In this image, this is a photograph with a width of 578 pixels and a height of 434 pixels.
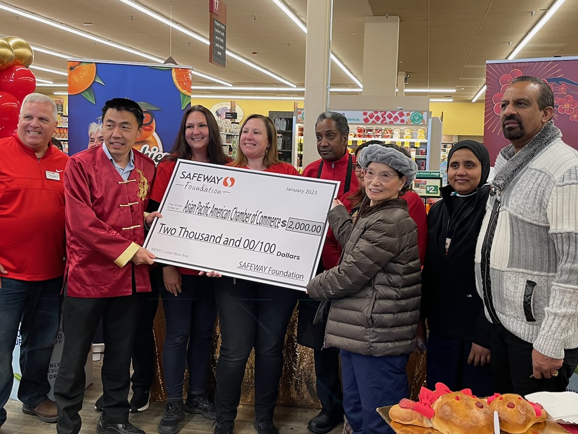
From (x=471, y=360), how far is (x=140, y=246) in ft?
5.51

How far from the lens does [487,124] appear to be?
12.2 feet

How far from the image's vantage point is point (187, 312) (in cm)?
316

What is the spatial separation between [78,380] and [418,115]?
5838 mm

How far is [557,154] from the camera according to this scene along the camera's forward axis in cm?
184

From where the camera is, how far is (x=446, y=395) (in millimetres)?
1542

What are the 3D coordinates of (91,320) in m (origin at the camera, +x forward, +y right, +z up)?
(2.85, -0.99, -0.52)

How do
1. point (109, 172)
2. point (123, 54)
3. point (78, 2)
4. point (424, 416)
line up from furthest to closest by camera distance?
point (123, 54), point (78, 2), point (109, 172), point (424, 416)

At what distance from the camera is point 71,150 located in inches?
152

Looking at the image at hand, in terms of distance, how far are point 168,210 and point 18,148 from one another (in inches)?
33.2

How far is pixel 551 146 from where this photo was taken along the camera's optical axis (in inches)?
73.9

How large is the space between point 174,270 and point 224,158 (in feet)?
2.28

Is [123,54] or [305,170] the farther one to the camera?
[123,54]

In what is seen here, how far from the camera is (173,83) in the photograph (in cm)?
393

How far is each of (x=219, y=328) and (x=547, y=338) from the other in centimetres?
213

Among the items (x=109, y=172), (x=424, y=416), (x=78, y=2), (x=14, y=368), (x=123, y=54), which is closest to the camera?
(x=424, y=416)

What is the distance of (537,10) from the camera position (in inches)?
383

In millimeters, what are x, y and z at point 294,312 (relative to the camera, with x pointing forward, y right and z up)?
(3442, 34, -586)

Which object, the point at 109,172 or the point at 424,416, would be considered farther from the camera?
the point at 109,172

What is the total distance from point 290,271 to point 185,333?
2.81 ft

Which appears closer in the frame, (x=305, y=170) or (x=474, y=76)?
(x=305, y=170)

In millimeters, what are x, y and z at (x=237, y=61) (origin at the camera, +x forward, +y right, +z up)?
(16289, -1524, 4594)

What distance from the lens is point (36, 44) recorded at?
596 inches
